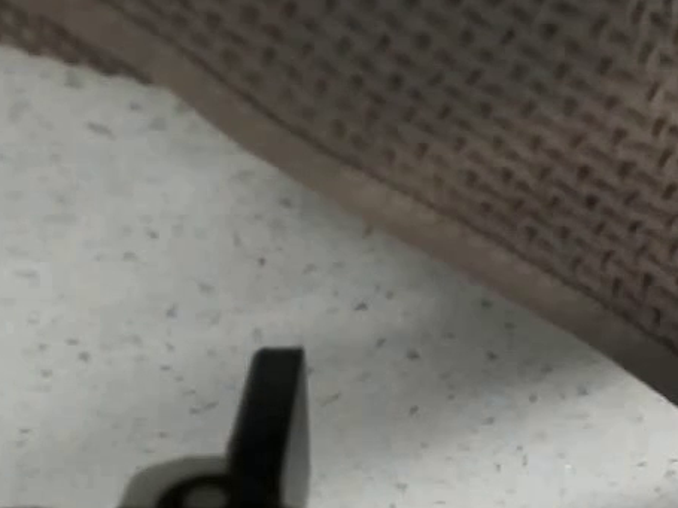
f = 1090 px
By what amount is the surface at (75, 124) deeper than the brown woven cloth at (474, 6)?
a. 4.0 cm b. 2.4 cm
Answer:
a. 4.0 cm
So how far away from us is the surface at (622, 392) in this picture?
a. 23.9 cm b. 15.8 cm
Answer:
a. 23.9 cm
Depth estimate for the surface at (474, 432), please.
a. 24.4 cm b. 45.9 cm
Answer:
a. 24.4 cm
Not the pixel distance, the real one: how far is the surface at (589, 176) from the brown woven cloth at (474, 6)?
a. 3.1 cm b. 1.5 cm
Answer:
a. 3.1 cm
